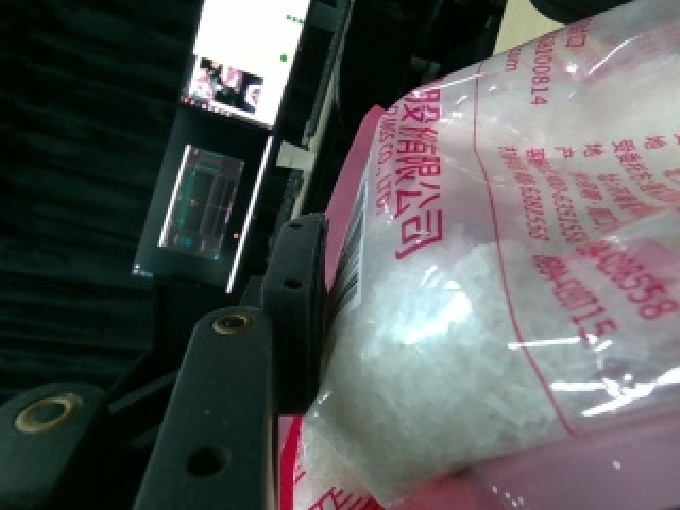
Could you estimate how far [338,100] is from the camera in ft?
3.352

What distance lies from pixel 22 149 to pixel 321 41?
55.75 inches

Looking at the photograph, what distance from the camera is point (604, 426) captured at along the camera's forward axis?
6.2cm

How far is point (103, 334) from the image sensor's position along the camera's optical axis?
221.7 centimetres

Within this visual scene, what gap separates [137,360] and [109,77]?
1.271 meters

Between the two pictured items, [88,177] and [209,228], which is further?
[88,177]

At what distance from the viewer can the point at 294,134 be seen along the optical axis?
167.6 cm

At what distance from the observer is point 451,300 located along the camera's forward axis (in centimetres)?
7.6

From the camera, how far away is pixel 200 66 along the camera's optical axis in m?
1.583

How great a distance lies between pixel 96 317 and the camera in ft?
7.220

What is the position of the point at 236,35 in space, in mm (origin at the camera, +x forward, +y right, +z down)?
(1570, -348, -746)

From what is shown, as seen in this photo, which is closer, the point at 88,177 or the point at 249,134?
the point at 249,134

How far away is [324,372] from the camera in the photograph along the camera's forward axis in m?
0.082

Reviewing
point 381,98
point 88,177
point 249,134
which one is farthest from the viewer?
point 88,177

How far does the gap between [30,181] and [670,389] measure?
2.476 metres

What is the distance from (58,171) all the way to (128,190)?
0.306 metres

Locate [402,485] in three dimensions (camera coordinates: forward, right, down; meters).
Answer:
(0.077, 0.011, 0.039)

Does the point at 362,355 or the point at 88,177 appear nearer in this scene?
the point at 362,355

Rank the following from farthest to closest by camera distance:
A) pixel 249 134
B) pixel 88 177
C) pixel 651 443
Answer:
pixel 88 177 > pixel 249 134 > pixel 651 443

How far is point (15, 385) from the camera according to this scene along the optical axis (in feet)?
7.330

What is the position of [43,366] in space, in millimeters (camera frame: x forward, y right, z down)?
(2225, -1408, 531)

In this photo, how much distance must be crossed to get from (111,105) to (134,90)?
0.400 feet

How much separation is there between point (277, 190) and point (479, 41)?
0.835 metres
